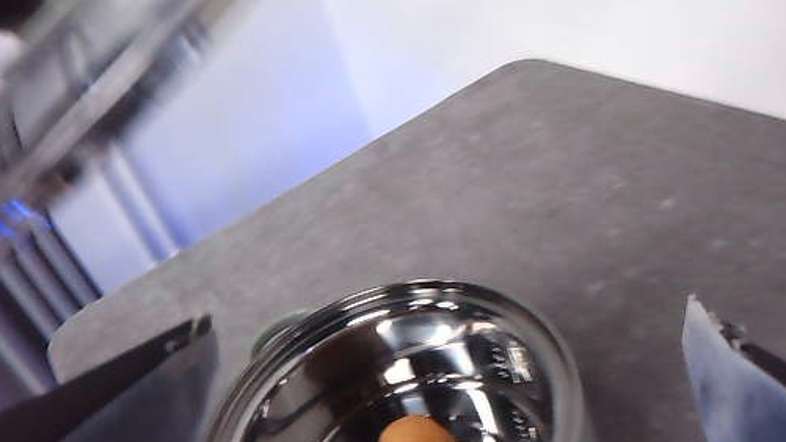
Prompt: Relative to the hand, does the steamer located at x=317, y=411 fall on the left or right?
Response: left

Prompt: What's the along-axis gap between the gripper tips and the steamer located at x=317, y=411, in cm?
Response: 31.0

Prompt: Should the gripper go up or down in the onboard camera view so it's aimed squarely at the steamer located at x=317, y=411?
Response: down

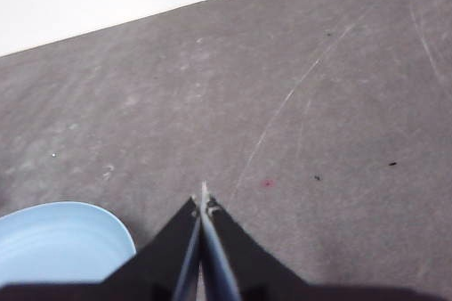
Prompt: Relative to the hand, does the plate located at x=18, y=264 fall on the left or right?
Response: left

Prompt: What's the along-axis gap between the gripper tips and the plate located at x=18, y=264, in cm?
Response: 13.6

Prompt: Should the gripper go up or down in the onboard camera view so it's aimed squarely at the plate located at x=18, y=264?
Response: down

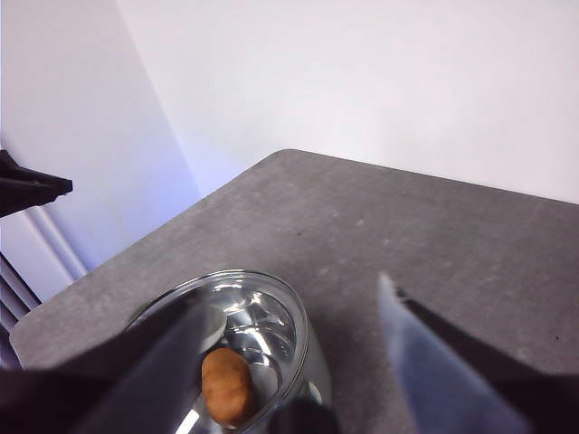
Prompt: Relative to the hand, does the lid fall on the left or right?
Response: left

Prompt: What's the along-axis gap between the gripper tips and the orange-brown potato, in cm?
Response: 22.8

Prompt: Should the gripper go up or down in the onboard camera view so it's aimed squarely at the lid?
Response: down

